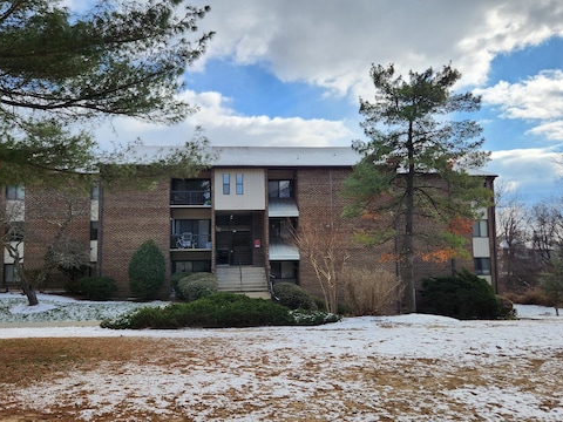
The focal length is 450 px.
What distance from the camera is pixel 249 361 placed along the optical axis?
6.66 m

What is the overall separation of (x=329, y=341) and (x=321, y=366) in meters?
2.36

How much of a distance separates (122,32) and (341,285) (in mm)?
12110

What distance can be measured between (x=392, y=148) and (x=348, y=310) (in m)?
6.19

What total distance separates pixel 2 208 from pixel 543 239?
44.7m

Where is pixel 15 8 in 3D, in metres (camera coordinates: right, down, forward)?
(-3.61, -2.75, 6.00)

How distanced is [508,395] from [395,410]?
145 centimetres

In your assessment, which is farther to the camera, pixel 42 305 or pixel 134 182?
pixel 42 305

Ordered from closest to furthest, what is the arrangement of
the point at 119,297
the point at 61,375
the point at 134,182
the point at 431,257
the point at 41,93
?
the point at 61,375, the point at 41,93, the point at 134,182, the point at 431,257, the point at 119,297

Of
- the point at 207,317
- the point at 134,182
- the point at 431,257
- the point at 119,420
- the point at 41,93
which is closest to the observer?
the point at 119,420

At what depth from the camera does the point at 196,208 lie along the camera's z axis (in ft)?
87.3

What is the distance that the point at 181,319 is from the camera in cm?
1185

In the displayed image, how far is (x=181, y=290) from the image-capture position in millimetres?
22394

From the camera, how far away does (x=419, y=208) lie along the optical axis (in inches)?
730

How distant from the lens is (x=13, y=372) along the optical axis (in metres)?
6.13

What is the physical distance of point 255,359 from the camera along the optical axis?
22.5ft

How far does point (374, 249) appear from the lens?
25.9 meters

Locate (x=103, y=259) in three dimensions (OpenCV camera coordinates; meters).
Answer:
(-9.87, 2.70, 24.66)

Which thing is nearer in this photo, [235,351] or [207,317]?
[235,351]

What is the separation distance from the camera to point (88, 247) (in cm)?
2437

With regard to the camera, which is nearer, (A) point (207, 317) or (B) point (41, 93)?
(B) point (41, 93)

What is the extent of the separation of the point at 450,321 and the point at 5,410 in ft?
38.2

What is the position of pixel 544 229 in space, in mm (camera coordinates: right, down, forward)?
(25469, 1762, 44258)
